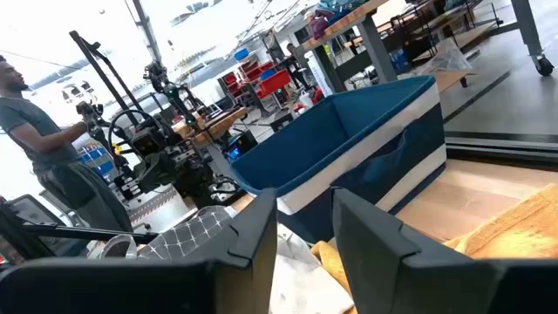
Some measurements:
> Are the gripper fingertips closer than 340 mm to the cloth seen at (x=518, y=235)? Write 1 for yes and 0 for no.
1
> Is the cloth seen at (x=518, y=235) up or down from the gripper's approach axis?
down
